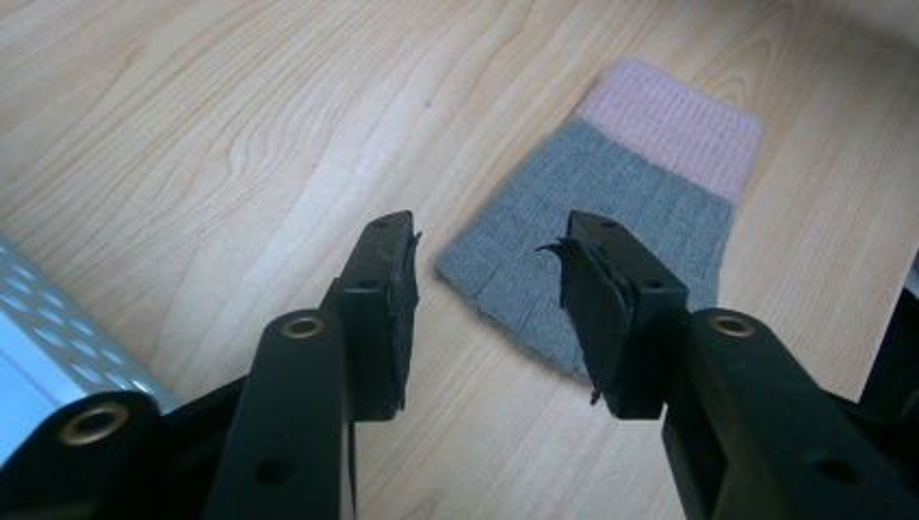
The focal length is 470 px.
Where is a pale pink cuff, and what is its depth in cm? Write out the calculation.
Location: (694, 135)
Endpoints: (596, 85), (751, 163)
Size in pixels = √((751 − 596)² + (163 − 85)²) = 174 px
Real size ≈ 8.2 cm
Distance from the camera = focal length × real size / size in pixels = 470 × 8.2 / 174 = 22.1 cm
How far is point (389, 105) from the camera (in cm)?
22.5
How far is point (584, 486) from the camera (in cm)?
17.7
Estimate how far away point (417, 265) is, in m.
0.199
